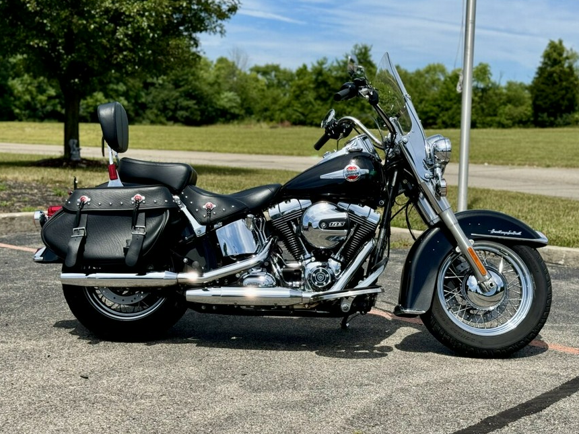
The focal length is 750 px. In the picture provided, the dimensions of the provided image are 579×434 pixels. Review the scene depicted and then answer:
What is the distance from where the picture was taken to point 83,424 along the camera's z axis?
338 centimetres

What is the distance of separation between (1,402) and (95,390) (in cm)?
45

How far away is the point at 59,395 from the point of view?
3.76 metres

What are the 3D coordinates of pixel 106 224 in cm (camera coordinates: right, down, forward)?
(-110, 4, 452)

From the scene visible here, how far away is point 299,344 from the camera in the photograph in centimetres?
476

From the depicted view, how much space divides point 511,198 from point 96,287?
9.54m

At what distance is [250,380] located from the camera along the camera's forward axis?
4040 millimetres

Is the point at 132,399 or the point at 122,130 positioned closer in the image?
the point at 132,399

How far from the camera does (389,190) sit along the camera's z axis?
4.50 m

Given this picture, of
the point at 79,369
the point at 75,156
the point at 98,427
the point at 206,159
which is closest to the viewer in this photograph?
the point at 98,427

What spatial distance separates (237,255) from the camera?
4526mm

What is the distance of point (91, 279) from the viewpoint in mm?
4477

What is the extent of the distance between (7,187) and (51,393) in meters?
8.69

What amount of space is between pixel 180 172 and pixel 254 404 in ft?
5.31

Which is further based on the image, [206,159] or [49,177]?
[206,159]

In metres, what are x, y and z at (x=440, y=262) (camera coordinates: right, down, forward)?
(0.90, 0.27, 4.47)

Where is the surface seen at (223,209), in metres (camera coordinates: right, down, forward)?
(-0.40, -0.04, 4.51)

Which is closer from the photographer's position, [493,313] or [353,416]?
[353,416]

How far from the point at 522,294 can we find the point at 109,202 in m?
2.54

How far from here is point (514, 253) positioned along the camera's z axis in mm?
4467

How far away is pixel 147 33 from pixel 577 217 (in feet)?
31.5

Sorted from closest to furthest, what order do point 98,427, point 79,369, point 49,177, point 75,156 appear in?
point 98,427 < point 79,369 < point 49,177 < point 75,156

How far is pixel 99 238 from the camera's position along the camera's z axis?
4.50m
